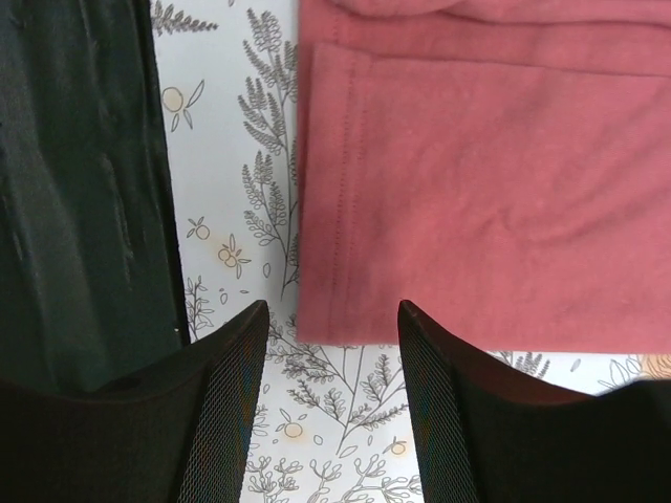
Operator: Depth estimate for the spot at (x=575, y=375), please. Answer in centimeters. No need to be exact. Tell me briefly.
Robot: The spot at (x=575, y=375) has a depth from the camera of 20 centimeters.
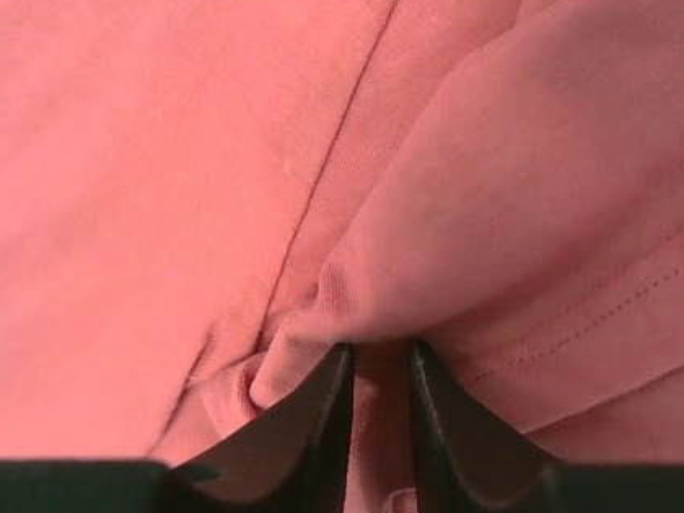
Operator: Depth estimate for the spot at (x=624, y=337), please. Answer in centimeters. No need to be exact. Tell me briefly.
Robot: The spot at (x=624, y=337) has a depth from the camera of 11 centimeters.
